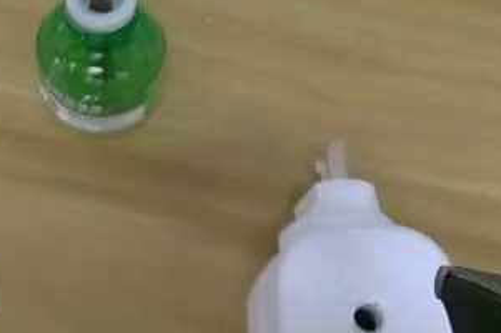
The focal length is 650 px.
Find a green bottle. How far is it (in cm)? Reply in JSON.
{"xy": [100, 44], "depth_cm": 19.9}
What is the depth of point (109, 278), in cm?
21.7
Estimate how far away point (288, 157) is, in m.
0.232
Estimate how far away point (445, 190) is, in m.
0.233
